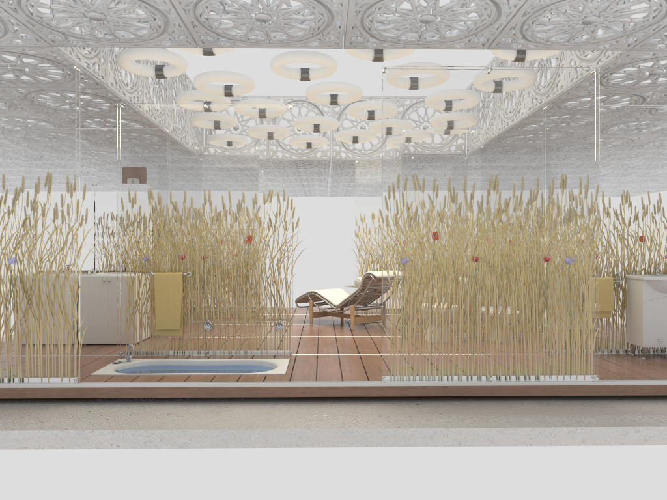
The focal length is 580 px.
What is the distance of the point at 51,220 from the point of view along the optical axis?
4.70m

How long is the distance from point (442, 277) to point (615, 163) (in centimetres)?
267

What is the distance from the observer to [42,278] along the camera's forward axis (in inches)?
185

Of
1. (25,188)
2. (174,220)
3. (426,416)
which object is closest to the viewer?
(426,416)

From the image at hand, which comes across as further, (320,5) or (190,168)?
(190,168)

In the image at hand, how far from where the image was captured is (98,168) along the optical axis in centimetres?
719

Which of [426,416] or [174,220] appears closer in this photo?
[426,416]

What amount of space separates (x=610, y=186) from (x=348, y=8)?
3585mm

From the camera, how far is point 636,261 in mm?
6055

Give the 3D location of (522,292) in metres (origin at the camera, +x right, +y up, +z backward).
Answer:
(1.56, -0.35, -4.77)

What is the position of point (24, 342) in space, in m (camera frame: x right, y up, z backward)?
(-2.51, -0.75, -4.69)

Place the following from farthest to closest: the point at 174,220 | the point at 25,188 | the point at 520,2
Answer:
the point at 174,220 → the point at 25,188 → the point at 520,2

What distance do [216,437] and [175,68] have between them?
400 cm

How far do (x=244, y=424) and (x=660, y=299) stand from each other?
4271 mm

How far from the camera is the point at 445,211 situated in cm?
476

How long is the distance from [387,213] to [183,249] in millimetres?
2354

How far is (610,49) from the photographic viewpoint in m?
4.88

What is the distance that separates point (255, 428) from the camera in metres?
4.08

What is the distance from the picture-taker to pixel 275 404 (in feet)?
15.4

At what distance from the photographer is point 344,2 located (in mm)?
3959

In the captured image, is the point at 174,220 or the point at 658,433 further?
the point at 174,220

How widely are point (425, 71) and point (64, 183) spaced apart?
3093mm

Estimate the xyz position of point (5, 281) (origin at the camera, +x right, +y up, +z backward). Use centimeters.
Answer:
(-266, -26, -469)
